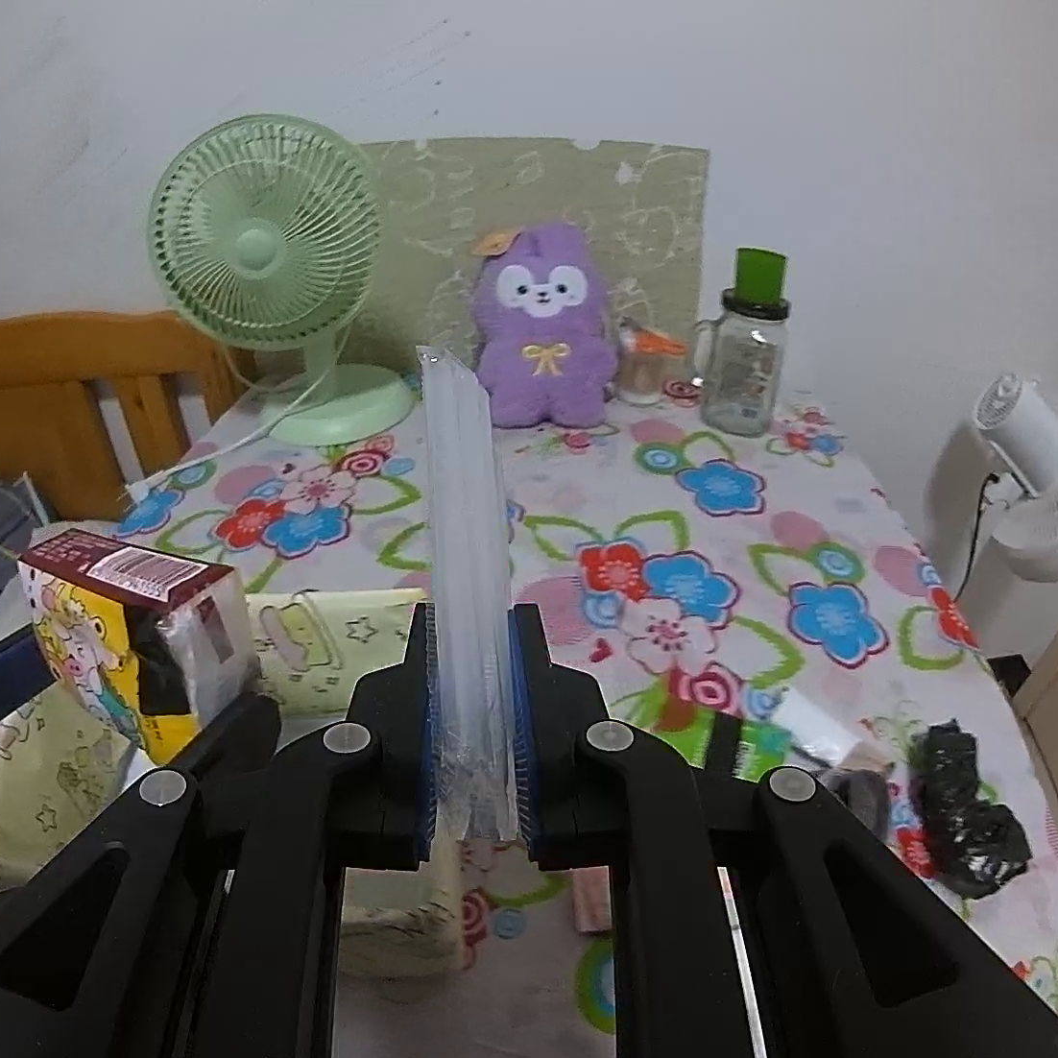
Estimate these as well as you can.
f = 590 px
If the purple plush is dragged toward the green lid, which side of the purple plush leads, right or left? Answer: right
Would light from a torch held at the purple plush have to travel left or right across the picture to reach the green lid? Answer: right
